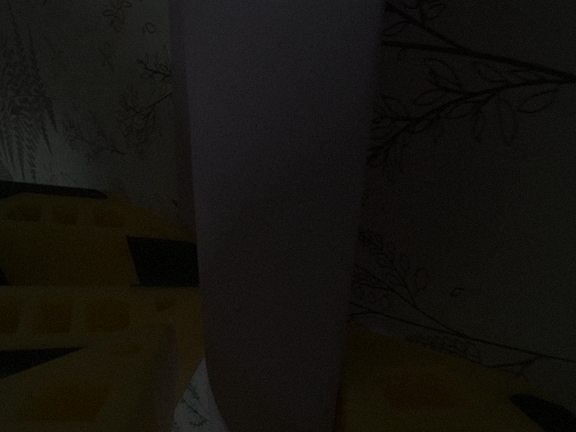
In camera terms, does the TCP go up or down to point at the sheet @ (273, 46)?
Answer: up
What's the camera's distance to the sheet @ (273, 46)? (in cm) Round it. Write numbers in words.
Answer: five centimetres
